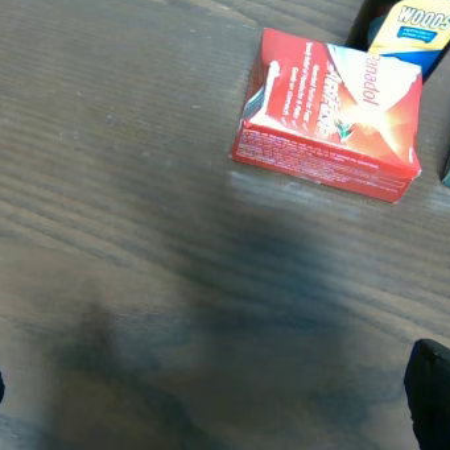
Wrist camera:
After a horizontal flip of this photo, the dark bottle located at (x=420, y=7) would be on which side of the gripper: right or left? left
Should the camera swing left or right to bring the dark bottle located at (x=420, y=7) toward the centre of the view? right
